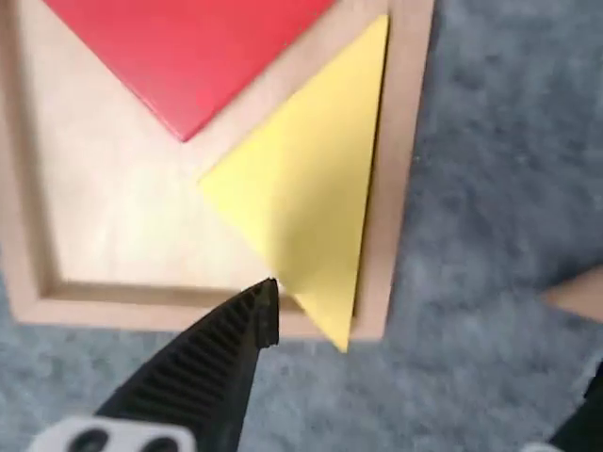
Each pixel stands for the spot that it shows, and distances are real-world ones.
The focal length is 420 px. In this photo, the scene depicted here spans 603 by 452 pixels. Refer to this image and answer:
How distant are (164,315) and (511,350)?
12.1cm

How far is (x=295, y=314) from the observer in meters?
0.140

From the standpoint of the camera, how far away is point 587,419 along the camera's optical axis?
0.255 feet

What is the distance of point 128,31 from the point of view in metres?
0.109

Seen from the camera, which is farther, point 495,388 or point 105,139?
point 495,388

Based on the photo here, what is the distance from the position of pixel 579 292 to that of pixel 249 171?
0.361 ft

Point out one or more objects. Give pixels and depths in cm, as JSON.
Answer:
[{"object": "red triangle", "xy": [189, 46], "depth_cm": 11.0}, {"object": "yellow triangle", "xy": [310, 207], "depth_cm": 12.6}]

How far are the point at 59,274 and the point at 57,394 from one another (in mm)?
54

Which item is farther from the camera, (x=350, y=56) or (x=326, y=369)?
(x=326, y=369)

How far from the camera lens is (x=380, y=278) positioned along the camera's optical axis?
133 millimetres

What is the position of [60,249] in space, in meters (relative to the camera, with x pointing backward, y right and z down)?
(-0.138, -0.081, 0.007)

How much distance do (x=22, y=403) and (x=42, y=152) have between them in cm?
10.4

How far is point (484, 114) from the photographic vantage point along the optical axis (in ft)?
0.405

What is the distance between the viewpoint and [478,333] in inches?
5.93

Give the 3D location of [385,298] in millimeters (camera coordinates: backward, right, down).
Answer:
(-136, 24, 23)

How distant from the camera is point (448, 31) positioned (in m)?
0.115

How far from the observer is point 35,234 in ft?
0.435
